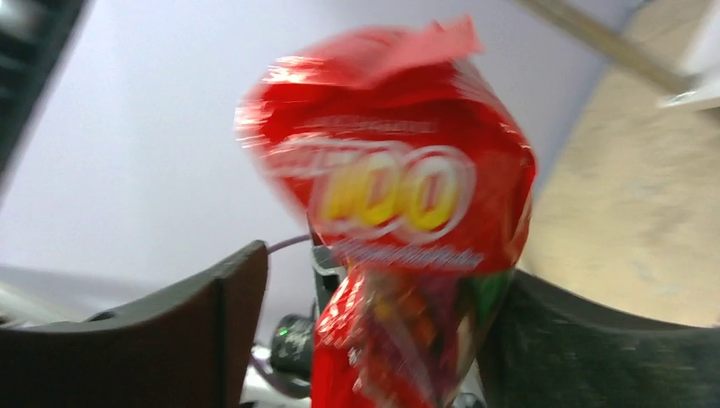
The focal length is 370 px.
Input: If I'm looking through this camera, how far away is the surface at (x=439, y=277)? No need to be exact.
Output: 95 millimetres
Input: How long would a straight line from the surface at (x=475, y=256) to the surface at (x=171, y=376) be? No need to be exact.
Output: 70 millimetres
Input: what depth is the surface at (x=592, y=249) at
No need to be exact.
Output: 498 millimetres
Input: what is distance between the surface at (x=592, y=249) and the surface at (x=439, y=277)
No need to be exact.
Output: 496 millimetres
Input: depth from camera for the surface at (x=345, y=92)
No need to be exact.
Output: 80 millimetres
Input: How far away does the surface at (x=438, y=311) sit from the point where this was shot? No need to be exact.
Output: 99 millimetres
